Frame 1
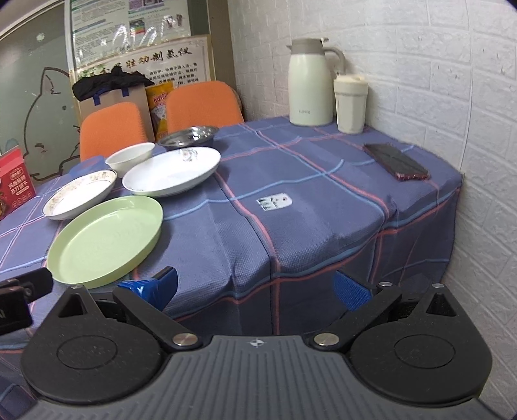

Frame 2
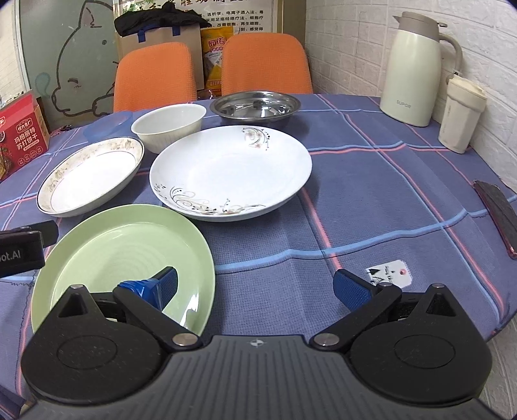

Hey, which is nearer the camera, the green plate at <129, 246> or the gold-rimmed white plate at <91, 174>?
green plate
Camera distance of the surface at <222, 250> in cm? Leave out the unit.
20.0
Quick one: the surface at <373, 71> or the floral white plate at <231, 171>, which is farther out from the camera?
surface at <373, 71>
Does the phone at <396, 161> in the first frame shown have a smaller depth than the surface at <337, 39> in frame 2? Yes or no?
yes
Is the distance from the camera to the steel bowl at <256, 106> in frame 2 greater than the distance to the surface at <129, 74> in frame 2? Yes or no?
no
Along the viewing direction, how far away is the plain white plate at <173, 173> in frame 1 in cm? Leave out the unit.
42.1
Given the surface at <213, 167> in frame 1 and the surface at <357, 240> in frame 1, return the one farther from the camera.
surface at <213, 167> in frame 1
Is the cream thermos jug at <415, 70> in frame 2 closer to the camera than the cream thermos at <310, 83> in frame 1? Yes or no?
yes
